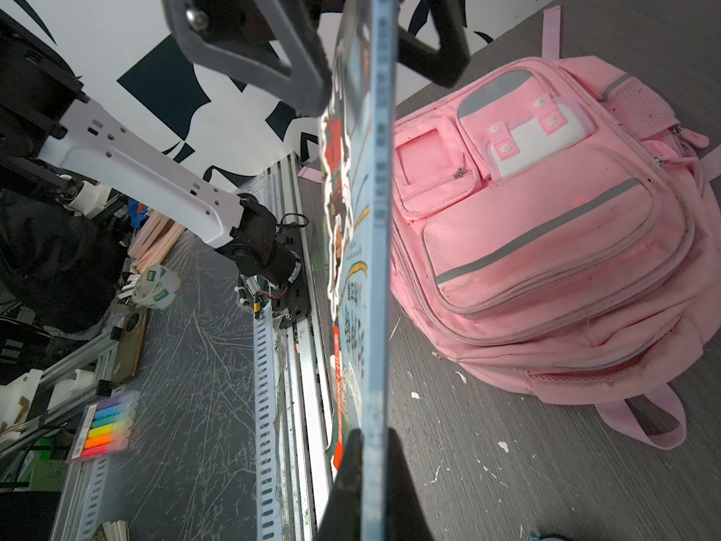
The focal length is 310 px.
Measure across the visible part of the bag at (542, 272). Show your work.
Actual span ≈ 40.1 cm
Opposite edges: (499, 386), (621, 70)
Span in pixels = √((621 − 499)² + (386 − 70)²) = 339 px
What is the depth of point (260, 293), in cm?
52.3
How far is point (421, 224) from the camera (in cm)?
41.0
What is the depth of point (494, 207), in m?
0.367
